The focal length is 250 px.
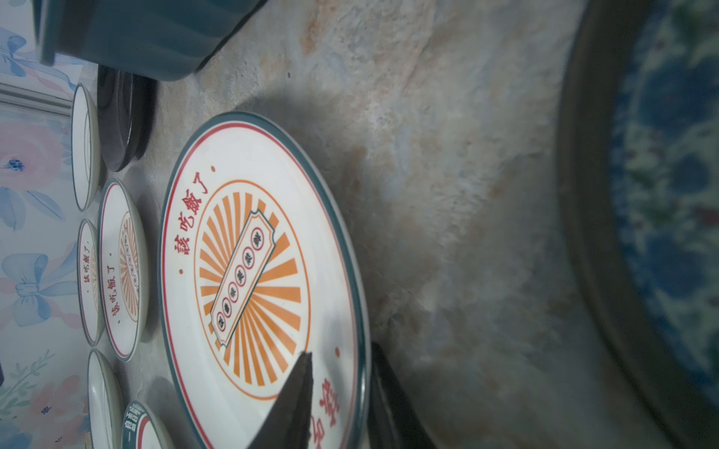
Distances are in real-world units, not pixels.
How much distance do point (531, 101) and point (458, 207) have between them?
0.105 ft

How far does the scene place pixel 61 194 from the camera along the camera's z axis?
590 millimetres

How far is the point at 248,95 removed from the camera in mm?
148

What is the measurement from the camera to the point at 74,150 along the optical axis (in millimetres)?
444

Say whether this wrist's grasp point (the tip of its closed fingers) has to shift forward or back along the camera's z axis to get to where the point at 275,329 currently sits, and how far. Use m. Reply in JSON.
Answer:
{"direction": "forward", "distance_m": 0.034}

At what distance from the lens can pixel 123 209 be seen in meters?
0.290

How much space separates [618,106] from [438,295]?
0.198 ft

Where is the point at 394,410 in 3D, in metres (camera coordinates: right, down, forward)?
(0.014, 0.049, 0.072)

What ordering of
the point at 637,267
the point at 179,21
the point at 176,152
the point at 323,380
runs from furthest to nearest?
the point at 176,152, the point at 179,21, the point at 323,380, the point at 637,267

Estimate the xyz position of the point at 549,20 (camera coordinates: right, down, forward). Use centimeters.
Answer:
(5.4, -5.0, 6.5)

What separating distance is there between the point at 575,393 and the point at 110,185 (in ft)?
1.300

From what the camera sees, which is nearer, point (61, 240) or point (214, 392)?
point (214, 392)

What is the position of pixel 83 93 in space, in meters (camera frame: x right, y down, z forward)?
(-0.403, -0.190, 0.389)

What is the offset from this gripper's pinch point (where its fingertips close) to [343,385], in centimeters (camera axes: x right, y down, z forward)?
(-0.1, 0.7, 0.1)

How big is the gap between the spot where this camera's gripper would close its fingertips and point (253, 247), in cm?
7.6

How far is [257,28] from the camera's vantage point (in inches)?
5.54

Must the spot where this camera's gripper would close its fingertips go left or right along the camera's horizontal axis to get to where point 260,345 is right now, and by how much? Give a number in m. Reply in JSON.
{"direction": "left", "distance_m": 0.046}

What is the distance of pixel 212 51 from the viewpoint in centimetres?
17.2

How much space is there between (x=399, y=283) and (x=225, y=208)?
110mm

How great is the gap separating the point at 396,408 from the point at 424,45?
107 millimetres

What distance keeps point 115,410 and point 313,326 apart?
38.3 cm

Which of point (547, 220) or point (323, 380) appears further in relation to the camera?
point (323, 380)

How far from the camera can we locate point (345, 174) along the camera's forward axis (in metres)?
0.107

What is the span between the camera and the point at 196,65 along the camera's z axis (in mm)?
167

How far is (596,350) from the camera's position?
0.062 m

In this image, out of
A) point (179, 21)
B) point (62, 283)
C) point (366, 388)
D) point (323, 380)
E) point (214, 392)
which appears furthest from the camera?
point (62, 283)

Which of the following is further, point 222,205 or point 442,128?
point 222,205
